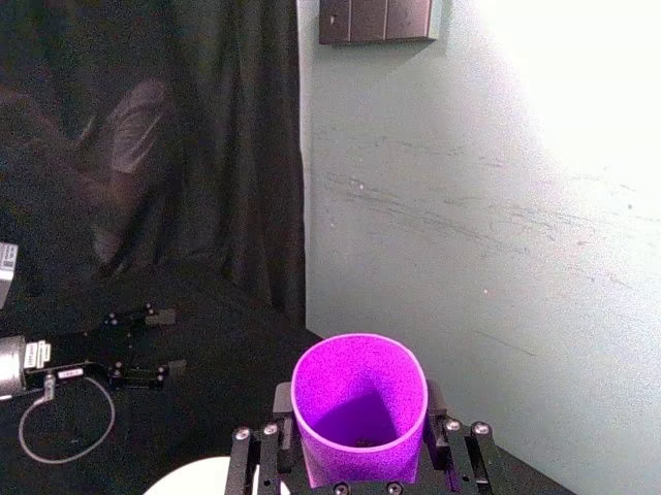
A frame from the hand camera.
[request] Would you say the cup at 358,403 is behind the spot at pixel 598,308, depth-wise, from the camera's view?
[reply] no
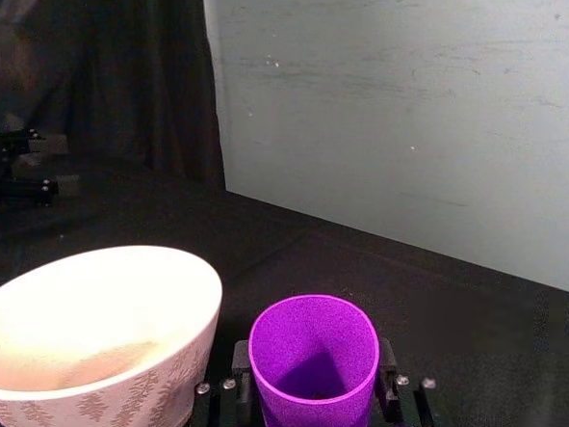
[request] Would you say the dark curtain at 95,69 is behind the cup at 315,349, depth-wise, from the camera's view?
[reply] yes
